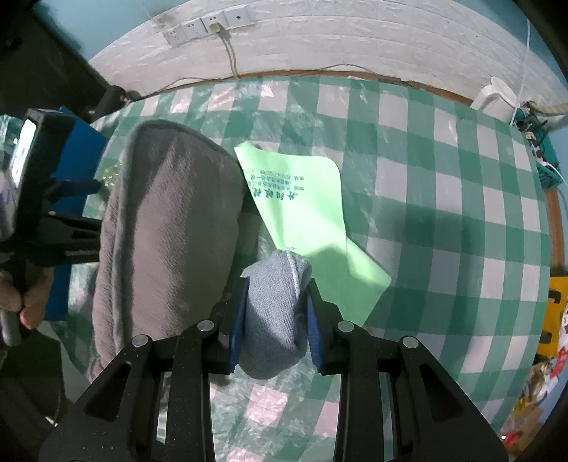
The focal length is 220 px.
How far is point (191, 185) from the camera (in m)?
0.130
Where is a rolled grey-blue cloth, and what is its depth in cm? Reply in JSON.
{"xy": [273, 331], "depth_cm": 9.0}
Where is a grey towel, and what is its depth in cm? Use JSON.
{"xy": [167, 227], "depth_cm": 11.9}
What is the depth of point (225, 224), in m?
0.152
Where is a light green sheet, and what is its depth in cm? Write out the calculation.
Location: (305, 213)
Edge pixels: (276, 246), (343, 214)
Apparent span = √((343 - 276)² + (246 - 214)²) = 74 px
Physical span ≈ 5.7 cm
Distance = focal length · physical span / apparent span = 220 · 5.7 / 74 = 16.9 cm
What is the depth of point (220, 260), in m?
0.146
